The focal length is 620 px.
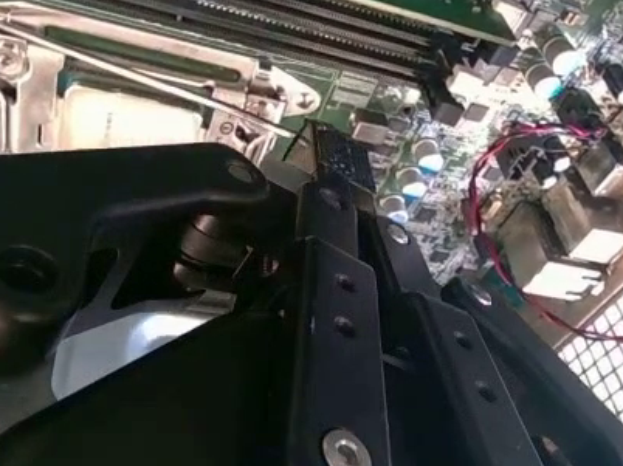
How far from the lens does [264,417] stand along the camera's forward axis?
0.237 feet

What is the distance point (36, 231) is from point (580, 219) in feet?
0.572

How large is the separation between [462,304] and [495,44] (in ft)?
0.237

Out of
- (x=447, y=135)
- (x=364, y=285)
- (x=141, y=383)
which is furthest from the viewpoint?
(x=447, y=135)

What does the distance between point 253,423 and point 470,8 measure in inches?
4.22

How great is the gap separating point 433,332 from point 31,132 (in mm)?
136

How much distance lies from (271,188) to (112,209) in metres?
0.037

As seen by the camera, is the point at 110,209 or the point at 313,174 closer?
the point at 110,209

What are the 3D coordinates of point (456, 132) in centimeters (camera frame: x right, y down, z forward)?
(4.6, -3.2, 19.5)

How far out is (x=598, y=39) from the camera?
0.174 metres

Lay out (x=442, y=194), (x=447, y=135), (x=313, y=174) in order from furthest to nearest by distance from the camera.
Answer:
(x=442, y=194)
(x=447, y=135)
(x=313, y=174)

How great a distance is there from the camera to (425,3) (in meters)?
0.131

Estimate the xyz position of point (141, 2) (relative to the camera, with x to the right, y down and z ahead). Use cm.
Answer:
(-4.2, -5.8, 14.8)

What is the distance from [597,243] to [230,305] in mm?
140

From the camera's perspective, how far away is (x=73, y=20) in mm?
154

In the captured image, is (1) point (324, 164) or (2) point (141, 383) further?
(1) point (324, 164)

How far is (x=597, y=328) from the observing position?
0.215 metres

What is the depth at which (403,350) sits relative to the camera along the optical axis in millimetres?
93

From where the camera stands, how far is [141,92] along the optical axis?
6.58 inches

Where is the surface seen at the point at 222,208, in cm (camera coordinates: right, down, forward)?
(-1.5, -0.4, 10.2)

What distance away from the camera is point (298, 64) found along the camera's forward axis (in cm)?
17.1

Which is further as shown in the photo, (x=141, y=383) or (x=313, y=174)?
(x=313, y=174)

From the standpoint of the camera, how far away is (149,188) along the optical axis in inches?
3.69
